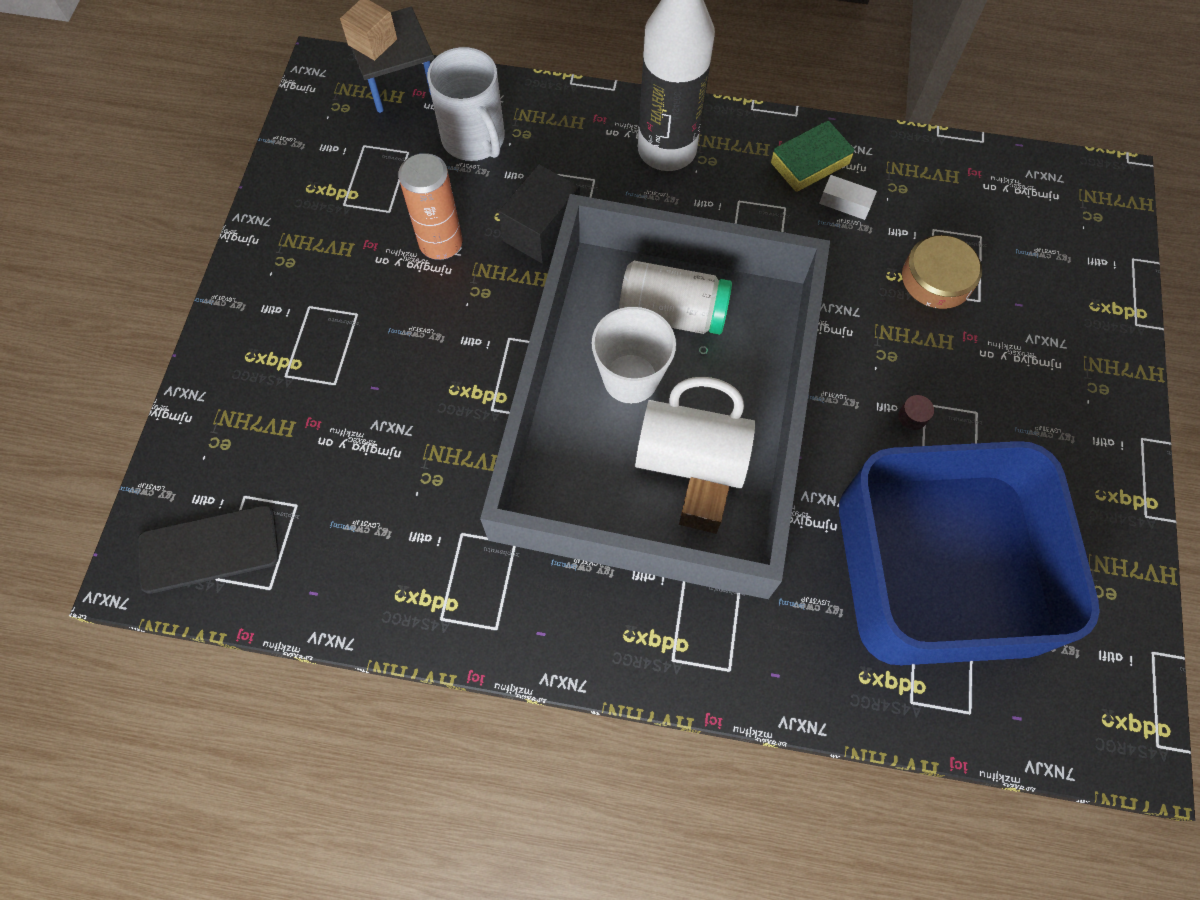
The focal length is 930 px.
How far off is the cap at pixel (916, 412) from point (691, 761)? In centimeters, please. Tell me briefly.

They're about 84.6 centimetres apart.

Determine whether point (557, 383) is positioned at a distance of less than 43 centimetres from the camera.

no

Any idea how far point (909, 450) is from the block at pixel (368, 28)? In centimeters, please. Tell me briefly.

Estimated: 79.3 centimetres.

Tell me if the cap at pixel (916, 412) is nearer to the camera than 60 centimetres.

no

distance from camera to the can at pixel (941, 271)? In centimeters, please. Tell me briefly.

Depth: 107.5 centimetres.

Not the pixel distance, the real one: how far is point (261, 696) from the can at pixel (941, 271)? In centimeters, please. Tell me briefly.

The distance is about 131.4 centimetres.

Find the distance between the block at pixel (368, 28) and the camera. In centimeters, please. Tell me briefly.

Maybe 110.7 centimetres.

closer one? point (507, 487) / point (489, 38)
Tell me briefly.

It looks like point (507, 487) is nearer.

